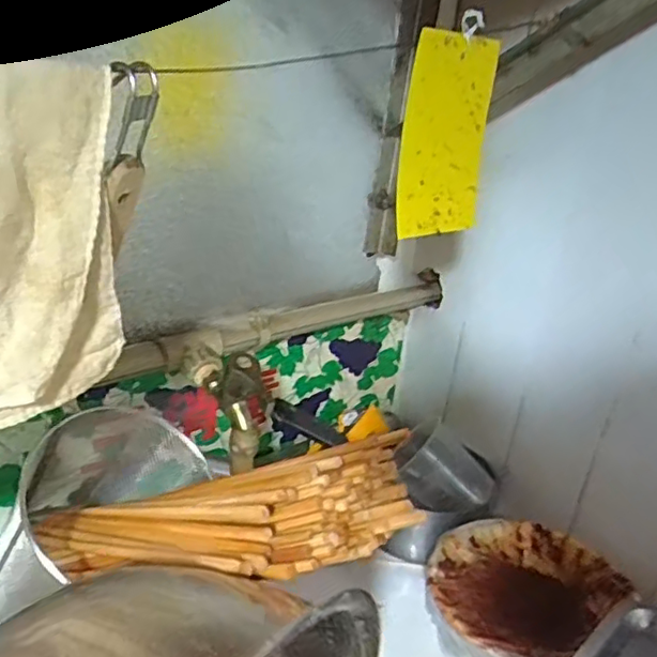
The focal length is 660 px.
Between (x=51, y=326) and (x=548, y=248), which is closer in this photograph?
(x=51, y=326)

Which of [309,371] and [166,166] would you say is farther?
[309,371]

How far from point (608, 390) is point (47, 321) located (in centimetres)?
55.8

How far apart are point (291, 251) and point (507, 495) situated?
41.0 centimetres

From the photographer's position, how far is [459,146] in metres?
0.52

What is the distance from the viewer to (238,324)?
0.67 m

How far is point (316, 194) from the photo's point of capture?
2.346 feet

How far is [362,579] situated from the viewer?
2.496 ft

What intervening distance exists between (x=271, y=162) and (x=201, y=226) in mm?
98

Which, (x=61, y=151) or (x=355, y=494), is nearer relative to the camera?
(x=61, y=151)

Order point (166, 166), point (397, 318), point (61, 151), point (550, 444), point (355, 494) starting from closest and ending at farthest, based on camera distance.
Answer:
point (61, 151) → point (355, 494) → point (166, 166) → point (550, 444) → point (397, 318)

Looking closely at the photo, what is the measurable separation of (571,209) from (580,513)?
1.136ft

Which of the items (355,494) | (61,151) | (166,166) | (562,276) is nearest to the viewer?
(61,151)

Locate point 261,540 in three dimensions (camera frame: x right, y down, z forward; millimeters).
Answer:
(-32, 102, 318)

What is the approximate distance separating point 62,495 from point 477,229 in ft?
1.73

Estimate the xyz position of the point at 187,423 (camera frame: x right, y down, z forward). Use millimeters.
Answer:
(-148, 100, 696)

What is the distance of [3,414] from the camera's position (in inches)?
12.94

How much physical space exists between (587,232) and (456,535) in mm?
334

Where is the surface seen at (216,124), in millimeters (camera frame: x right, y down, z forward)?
(-105, -192, 624)

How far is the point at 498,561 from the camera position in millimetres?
679

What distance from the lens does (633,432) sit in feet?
2.19

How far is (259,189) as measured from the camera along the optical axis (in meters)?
0.67

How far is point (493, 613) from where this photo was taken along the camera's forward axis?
2.119 feet
